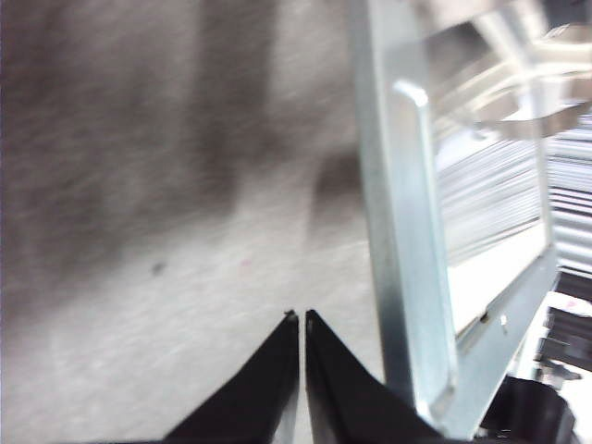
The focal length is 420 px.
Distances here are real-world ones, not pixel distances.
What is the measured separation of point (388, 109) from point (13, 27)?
0.10 meters

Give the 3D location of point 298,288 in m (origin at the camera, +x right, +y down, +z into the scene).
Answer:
(-0.002, 0.031, 0.201)

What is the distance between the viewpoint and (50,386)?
11.4cm

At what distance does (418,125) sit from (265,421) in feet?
0.42

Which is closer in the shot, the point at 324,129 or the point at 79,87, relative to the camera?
the point at 79,87

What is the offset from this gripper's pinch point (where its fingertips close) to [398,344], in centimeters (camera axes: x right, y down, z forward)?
(2.9, 0.9, 1.0)

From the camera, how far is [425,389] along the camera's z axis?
0.453ft

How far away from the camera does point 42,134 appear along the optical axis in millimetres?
97

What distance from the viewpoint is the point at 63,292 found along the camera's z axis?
0.361 feet

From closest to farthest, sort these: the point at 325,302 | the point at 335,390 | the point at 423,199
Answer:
1. the point at 335,390
2. the point at 423,199
3. the point at 325,302

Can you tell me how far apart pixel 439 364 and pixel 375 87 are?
10.2 centimetres

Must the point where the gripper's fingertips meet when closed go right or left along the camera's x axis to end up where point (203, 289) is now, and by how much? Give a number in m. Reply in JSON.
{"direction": "left", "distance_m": 0.036}

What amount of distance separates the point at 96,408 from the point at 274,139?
0.11 metres

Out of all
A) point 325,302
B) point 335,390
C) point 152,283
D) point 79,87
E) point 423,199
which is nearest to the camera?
point 335,390

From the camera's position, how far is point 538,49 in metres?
0.29

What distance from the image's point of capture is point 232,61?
5.32 inches

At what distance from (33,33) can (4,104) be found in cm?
1.7

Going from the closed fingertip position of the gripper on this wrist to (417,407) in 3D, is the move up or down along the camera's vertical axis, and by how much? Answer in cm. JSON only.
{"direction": "down", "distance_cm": 2.9}

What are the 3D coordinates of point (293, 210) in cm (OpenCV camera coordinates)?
(-0.4, -0.5, 18.1)

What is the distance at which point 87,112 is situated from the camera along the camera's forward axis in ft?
0.34

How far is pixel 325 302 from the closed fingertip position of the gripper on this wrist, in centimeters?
10.5

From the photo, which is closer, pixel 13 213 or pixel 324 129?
pixel 13 213

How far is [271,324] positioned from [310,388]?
92 mm

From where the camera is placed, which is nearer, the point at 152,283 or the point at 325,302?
the point at 152,283

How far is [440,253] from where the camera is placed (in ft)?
0.54

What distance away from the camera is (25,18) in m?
0.09

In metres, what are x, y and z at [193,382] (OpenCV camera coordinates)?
(-0.041, 0.060, 0.159)
